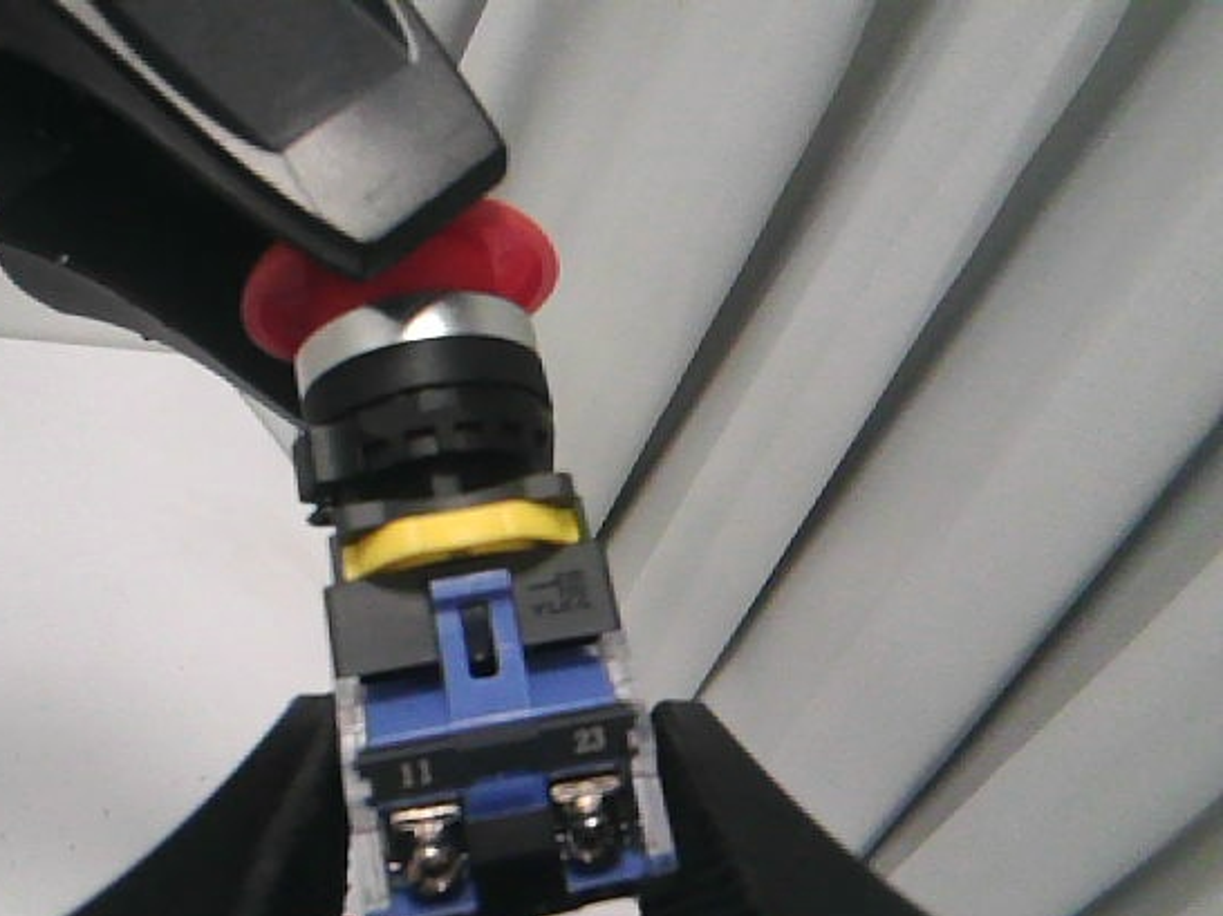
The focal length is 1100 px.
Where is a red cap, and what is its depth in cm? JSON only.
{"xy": [397, 283], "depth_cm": 11.6}
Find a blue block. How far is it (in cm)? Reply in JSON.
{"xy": [496, 760], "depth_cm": 10.1}
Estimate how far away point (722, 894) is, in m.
0.087
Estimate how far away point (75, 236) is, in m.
0.174
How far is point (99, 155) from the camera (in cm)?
17.7
